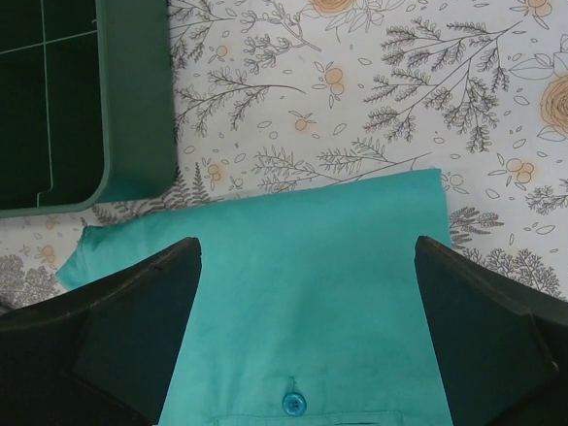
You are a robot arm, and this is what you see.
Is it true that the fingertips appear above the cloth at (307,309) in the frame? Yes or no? Yes.
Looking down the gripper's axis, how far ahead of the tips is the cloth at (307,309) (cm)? 2.0cm along the approach axis.
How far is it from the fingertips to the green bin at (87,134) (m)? 0.229m.
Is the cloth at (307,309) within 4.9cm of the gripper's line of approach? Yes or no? no
